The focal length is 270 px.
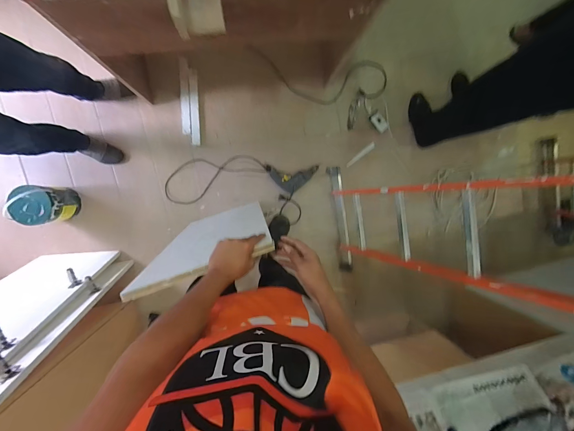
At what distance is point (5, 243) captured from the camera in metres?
1.383

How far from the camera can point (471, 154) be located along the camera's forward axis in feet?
4.645

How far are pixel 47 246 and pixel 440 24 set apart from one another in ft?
8.349

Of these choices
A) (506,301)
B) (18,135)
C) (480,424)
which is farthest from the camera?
(506,301)

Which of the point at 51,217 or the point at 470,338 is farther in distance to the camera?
the point at 470,338

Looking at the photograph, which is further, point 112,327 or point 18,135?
point 112,327

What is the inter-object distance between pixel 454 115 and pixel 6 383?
1.959m

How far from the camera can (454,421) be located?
2.452ft

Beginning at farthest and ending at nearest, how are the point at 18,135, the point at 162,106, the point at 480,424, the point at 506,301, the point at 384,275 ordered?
the point at 384,275, the point at 162,106, the point at 506,301, the point at 18,135, the point at 480,424

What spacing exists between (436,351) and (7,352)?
5.333 ft

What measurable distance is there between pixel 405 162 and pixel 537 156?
85.7 cm

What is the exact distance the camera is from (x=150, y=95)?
1.336 metres

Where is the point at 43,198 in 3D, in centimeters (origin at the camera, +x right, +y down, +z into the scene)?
(-105.0, -7.3, 115.8)

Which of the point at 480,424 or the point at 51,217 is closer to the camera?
the point at 480,424

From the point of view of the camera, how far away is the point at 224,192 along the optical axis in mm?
1438

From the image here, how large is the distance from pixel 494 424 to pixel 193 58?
1.777 meters

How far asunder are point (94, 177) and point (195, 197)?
1.706 ft

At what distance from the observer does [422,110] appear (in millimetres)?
1469

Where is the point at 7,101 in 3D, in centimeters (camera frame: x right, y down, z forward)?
(-136.6, -55.9, 131.1)

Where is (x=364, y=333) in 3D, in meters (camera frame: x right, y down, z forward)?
(0.446, 0.681, 1.548)

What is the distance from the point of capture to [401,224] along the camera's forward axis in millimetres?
1081

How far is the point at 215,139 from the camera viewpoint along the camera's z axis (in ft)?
4.595

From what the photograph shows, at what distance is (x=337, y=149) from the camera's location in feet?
4.864
